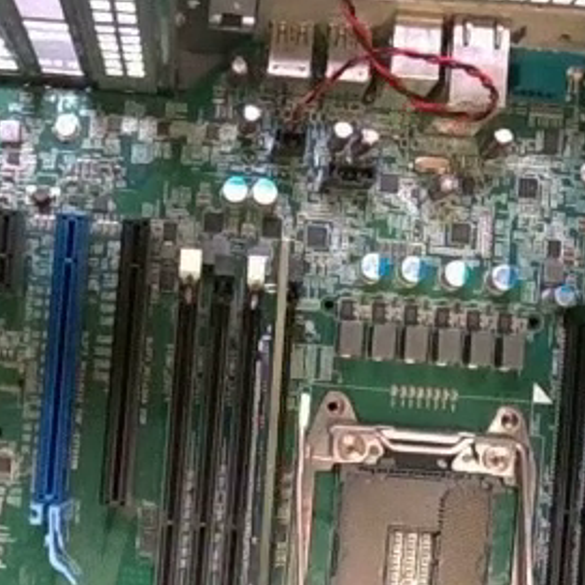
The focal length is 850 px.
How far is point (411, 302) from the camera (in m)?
0.272
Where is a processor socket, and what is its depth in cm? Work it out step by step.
Pixel: (409, 549)
Edge pixels: (290, 534), (532, 556)
Apparent span = sqrt((532 - 290)^2 + (556 - 534)^2) = 243 px
True span: about 7.8 cm
Depth = focal length * true span / apparent span = 850 * 7.8 / 243 = 27.3 cm
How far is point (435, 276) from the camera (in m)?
0.272
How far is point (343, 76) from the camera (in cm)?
25.7
